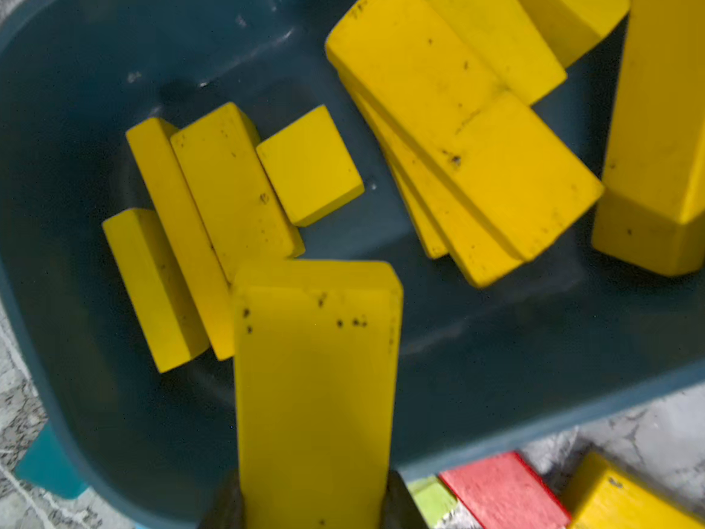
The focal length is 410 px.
The spot at (209,5) is how far from the camera in mm? 135 mm
Taking depth into account, what's the distance between the flat yellow block seen at (315,392) and the spot at (32,462) in mm? 150 mm
Need depth of the flat yellow block seen at (315,392) from the camera. Report lengths in mm. 73 mm
